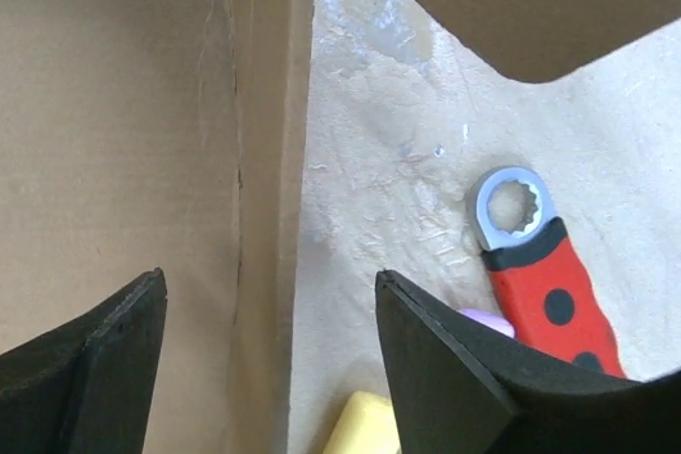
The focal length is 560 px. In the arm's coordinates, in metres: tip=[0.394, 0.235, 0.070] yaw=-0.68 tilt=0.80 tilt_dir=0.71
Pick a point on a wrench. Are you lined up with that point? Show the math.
Wrench: pixel (546, 282)
Spot straight below the gripper: (256, 246)
Offset right in the picture ≈ 0.112 m
Offset up in the picture ≈ -0.019 m
Picture right, in the arm's axes = (cos(yaw), sin(yaw)) = (cos(-0.68), sin(-0.68)) = (0.778, -0.629)
Picture up, in the arm's axes = (-sin(yaw), cos(yaw)) = (0.629, 0.778)
Move = offset right × picture right + offset up × picture up = 0.112 × (0.778, -0.629) + (-0.019) × (0.629, 0.778) = (0.075, -0.085) m
Target = tip + move = (0.394, 0.235) + (0.075, -0.085) = (0.469, 0.150) m
Distance to move = √(0.075² + (-0.085)²) = 0.113 m
Lined up (within 0.02 m)? 0.113 ≥ 0.02, so no
